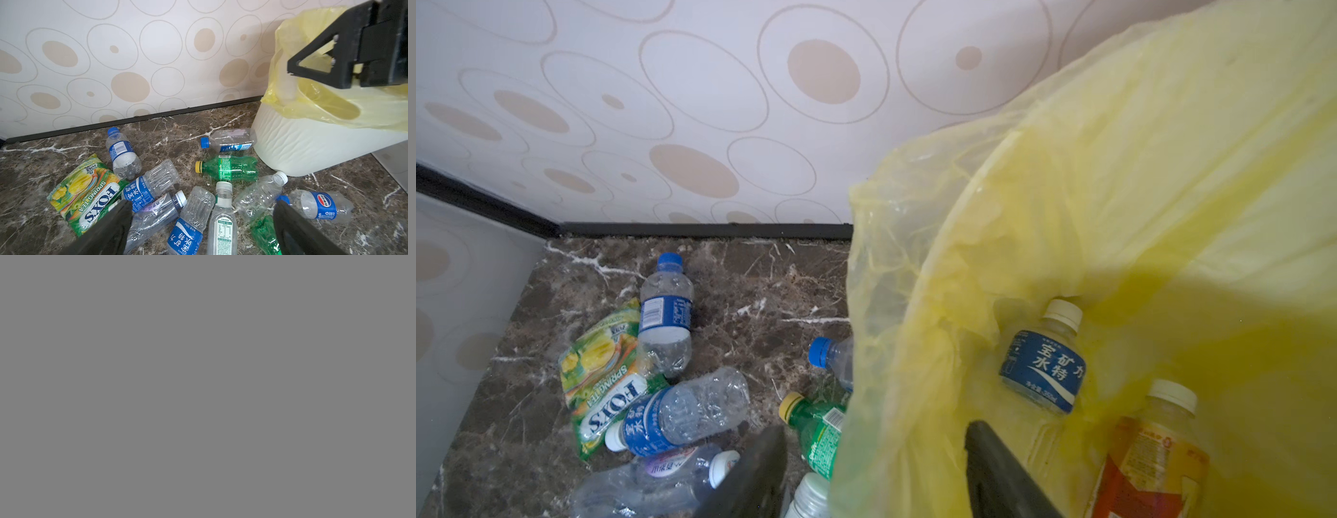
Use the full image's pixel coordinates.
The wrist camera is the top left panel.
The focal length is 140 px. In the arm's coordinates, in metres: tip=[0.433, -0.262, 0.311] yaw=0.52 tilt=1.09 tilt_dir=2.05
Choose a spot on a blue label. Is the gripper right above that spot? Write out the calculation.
Blue label: pixel (189, 233)
Going straight down, the gripper lands at: (193, 228)
Offset right in the image ≈ -0.007 m
Offset up in the image ≈ -0.009 m
Image right, in the arm's axes = (cos(yaw), sin(yaw)) = (cos(0.52), sin(0.52)) = (0.868, 0.497)
Image up, in the arm's axes = (-sin(yaw), cos(yaw)) = (-0.497, 0.868)
Move = offset right * image right + offset up * image up = -0.007 * (0.868, 0.497) + (-0.009) * (-0.497, 0.868) = (-0.002, -0.011) m
Goal = tip + move = (0.433, -0.262) + (-0.002, -0.011) = (0.431, -0.273) m
Distance to move = sqrt((-0.002)^2 + (-0.011)^2) = 0.011 m
Lined up (within 0.02 m)? 0.011 < 0.02, so yes
